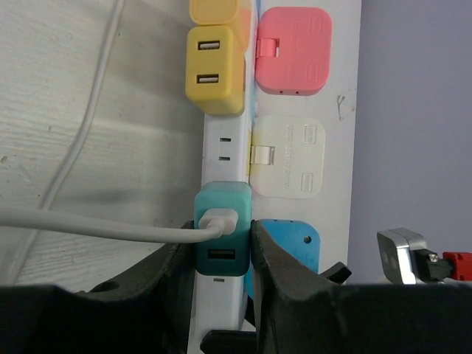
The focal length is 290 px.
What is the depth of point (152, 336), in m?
0.07
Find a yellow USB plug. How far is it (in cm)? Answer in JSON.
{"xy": [215, 55], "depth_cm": 15.4}
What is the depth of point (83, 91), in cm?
17.2
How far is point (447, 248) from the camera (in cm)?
52.5
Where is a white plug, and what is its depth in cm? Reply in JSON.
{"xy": [222, 217], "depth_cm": 12.6}
